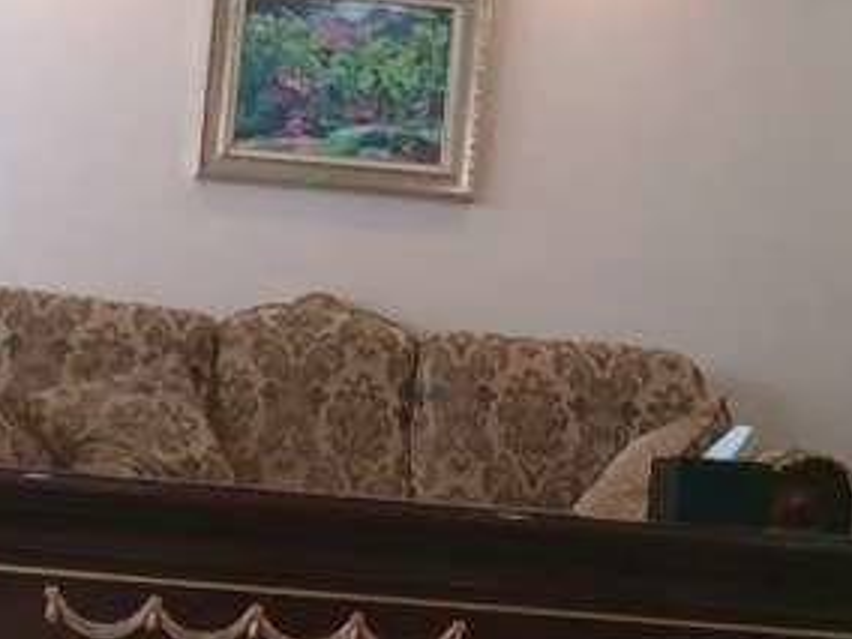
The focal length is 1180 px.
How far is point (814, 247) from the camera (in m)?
3.386
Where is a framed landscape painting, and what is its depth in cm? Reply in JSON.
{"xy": [349, 67], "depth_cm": 337.8}
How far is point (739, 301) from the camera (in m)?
3.382
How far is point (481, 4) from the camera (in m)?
3.375
